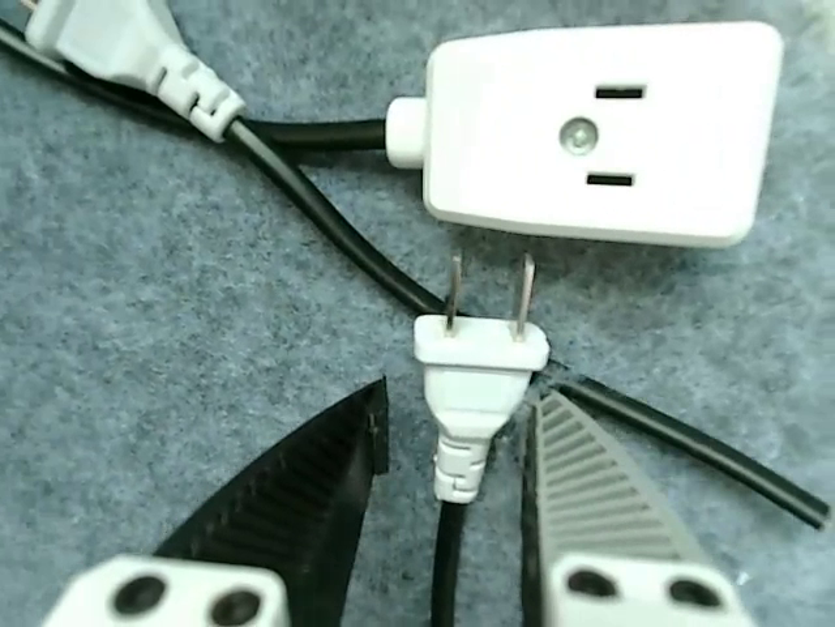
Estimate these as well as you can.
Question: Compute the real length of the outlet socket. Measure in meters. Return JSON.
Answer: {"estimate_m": 0.068}

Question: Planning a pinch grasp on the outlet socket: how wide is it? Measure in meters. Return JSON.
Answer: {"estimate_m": 0.036}

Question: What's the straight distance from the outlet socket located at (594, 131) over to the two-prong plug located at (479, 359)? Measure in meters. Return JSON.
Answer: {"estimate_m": 0.050}

